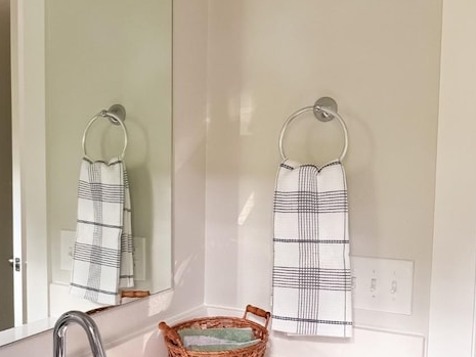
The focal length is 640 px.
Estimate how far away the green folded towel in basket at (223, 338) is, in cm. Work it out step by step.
Edge pixels: (181, 340), (258, 338)
True size ≈ 18.7 cm
Size in the image = √((258 - 181)² + (340 - 338)²) = 77 px
Depth = focal length × true size / size in the image = 640 × 18.7 / 77 = 155.4 cm
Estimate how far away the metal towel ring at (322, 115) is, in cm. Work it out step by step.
Edge pixels: (278, 139), (348, 139)
True size ≈ 16.7 cm
Size in the image = 348 - 278 = 70 px
Depth = focal length × true size / size in the image = 640 × 16.7 / 70 = 152.7 cm
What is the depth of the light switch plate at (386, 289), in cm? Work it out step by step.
Edge pixels: (353, 286), (413, 286)
True size ≈ 14.1 cm
Size in the image = 413 - 353 = 60 px
Depth = focal length × true size / size in the image = 640 × 14.1 / 60 = 150.4 cm
